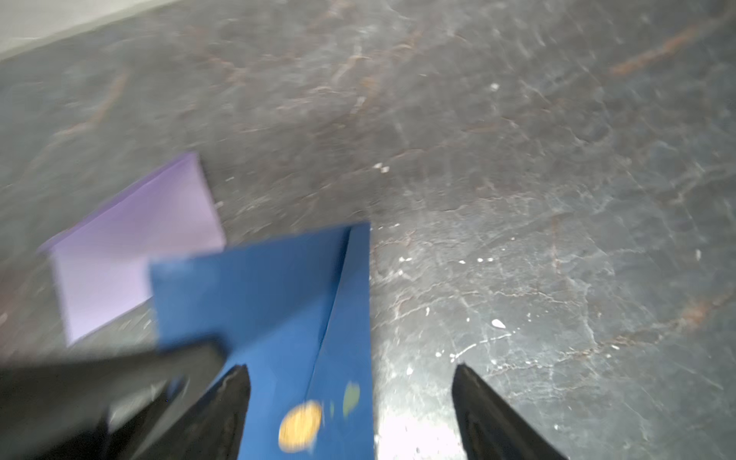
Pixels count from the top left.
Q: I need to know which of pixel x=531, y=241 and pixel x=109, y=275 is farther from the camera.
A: Pixel x=109, y=275.
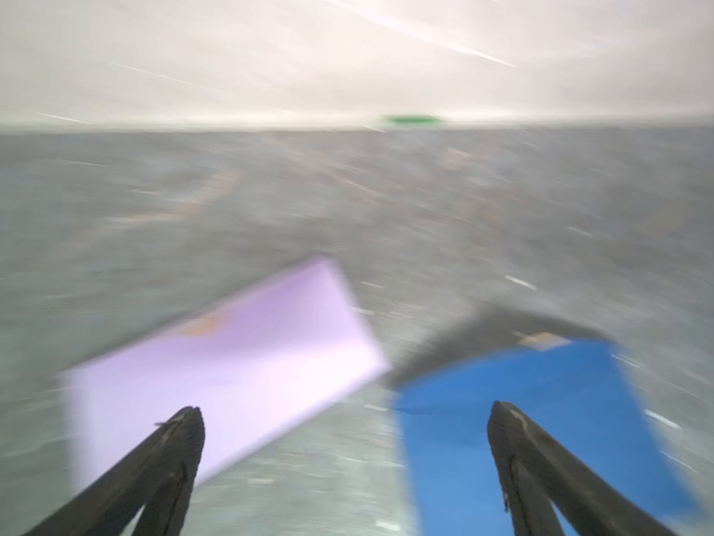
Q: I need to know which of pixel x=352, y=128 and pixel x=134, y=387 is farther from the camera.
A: Pixel x=352, y=128.
